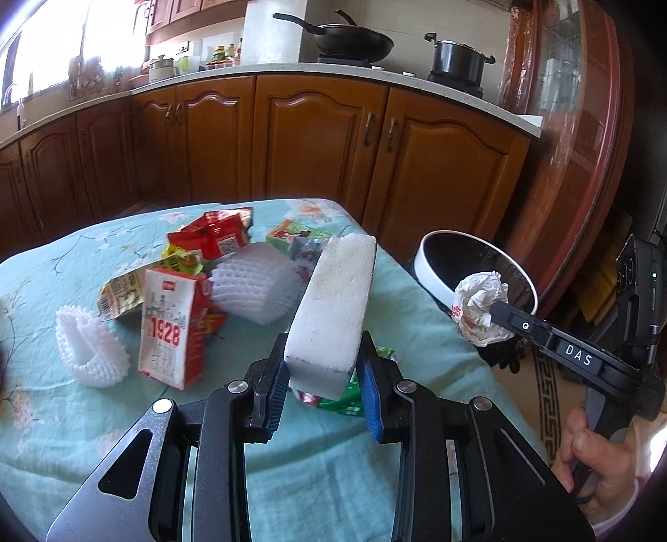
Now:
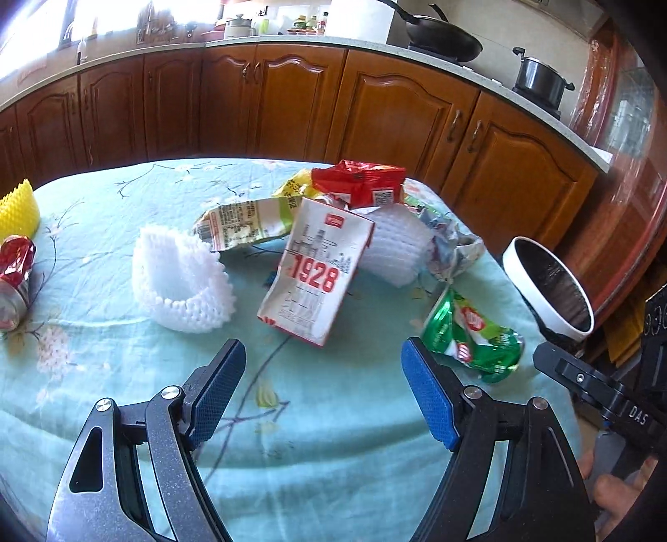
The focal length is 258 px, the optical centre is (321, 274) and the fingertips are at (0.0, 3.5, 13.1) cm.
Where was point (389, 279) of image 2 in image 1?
[253, 319]
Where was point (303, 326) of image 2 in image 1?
[167, 375]
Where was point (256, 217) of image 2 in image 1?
[137, 284]
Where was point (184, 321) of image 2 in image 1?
[93, 380]
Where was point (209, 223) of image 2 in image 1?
[106, 295]
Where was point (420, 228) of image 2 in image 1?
[275, 265]
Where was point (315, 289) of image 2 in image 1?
[169, 344]
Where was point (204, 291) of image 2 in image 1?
[96, 356]
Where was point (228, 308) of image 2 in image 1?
[122, 365]
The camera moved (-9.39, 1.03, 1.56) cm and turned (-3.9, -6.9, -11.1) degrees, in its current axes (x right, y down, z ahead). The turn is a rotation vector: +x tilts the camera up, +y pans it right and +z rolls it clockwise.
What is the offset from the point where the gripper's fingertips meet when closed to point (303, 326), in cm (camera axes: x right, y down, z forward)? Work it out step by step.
Match in image 1: (167, 375)
Lens distortion: too large to triangulate
Estimated depth ≈ 15.6 cm
Right of the camera = (x - centre x) × depth / focal length = (303 - 321) × 15.6 / 258 = -1.1 cm
Down from the camera = (y - centre y) × depth / focal length = (326 - 274) × 15.6 / 258 = 3.1 cm
Offset = (right, down, depth) - fingertips = (-1.1, 3.1, 15.6) - (0.0, 3.5, 13.1) = (-1.1, -0.4, 2.5) cm
Would closing now pinch that exact spot? no
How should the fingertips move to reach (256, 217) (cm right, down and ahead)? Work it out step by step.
Match in image 1: (137, 284)
Lens distortion: too large to triangulate
Estimated depth ≈ 20.4 cm
Right of the camera ≈ -5.3 cm
Down from the camera ≈ -4.7 cm
Offset = (right, down, depth) - fingertips = (-5.3, -4.7, 20.4) - (0.0, 3.5, 13.1) = (-5.3, -8.2, 7.3) cm
Would closing now pinch that exact spot? no
